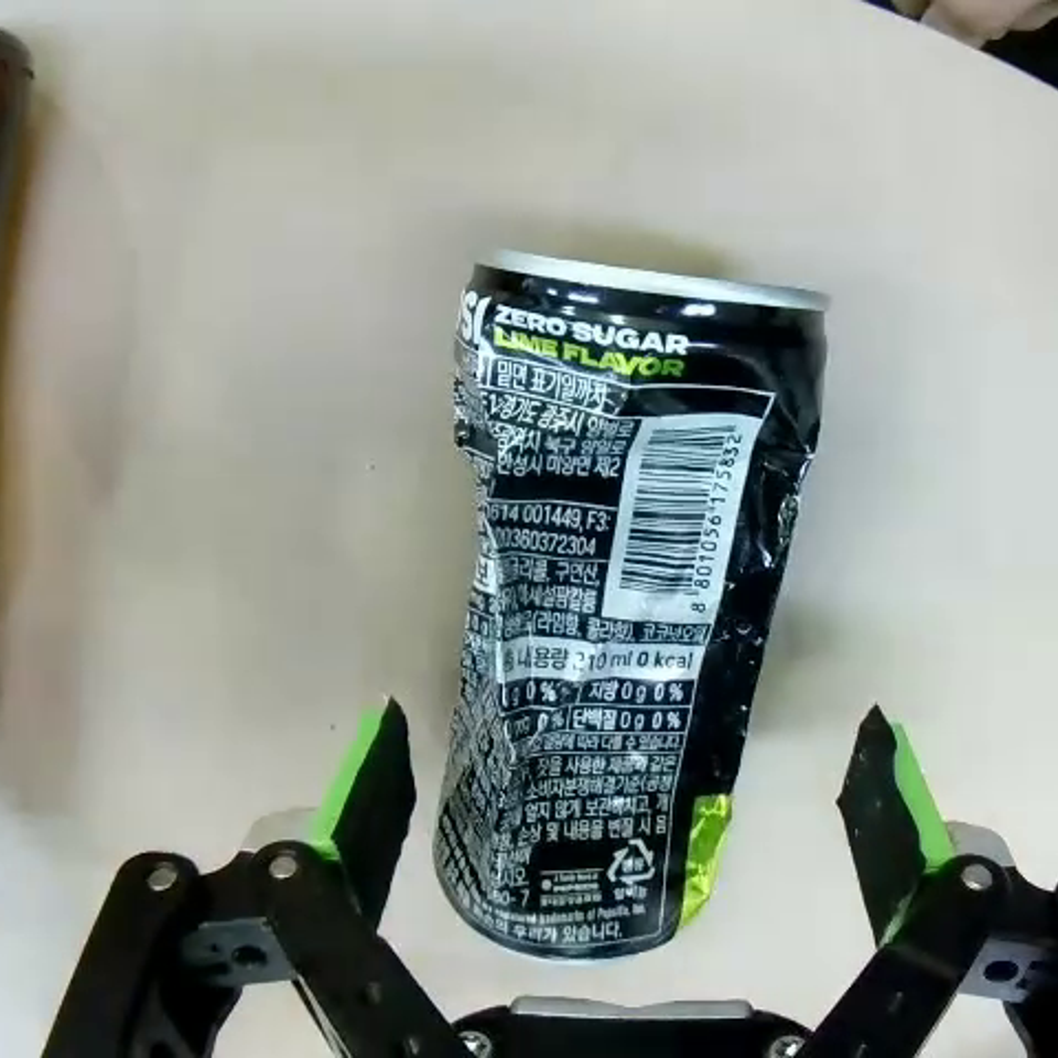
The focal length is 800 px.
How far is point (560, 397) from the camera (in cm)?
9.7
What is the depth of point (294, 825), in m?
0.11
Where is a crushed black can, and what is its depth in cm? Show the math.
Position in the image: (613, 598)
Edge pixels: (470, 600), (767, 620)
Size in pixels = sqrt((767 - 470)^2 + (620 - 600)^2) = 298 px
Real size: about 4.2 cm
Distance from the camera = focal length * real size / size in pixels = 800 * 4.2 / 298 = 11.3 cm
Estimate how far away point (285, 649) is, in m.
0.15
